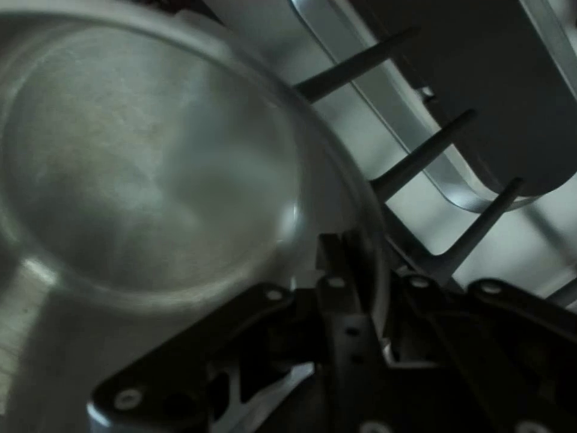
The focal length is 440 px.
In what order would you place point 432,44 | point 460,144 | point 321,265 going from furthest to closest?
point 460,144 → point 432,44 → point 321,265

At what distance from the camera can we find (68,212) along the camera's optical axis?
0.216 m

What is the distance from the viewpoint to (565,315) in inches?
4.48

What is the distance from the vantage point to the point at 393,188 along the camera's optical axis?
0.774 feet

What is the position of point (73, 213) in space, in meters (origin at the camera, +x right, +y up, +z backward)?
(-0.108, 0.001, -0.216)

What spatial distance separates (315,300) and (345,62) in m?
0.129

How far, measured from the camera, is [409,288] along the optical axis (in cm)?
12.7

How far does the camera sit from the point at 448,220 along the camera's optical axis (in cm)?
35.2

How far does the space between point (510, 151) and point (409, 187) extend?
6.9cm

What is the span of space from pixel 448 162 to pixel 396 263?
0.081 m

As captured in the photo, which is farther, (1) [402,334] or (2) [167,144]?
(2) [167,144]

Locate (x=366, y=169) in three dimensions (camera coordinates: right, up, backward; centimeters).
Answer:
(5.6, 3.4, -32.3)

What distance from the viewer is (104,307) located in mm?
236

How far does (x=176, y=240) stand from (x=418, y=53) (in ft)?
0.572

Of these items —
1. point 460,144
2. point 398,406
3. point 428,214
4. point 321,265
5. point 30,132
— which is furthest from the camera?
point 428,214

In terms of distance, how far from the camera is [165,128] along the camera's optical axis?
0.194 metres

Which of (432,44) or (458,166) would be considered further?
(458,166)

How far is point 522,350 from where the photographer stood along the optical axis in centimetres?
11.1

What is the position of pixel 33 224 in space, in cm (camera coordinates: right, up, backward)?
(-12.9, -0.4, -21.6)

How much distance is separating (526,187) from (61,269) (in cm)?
29.6

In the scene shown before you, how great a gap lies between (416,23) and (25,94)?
205mm

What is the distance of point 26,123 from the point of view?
190mm

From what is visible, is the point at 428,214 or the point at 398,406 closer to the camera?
the point at 398,406
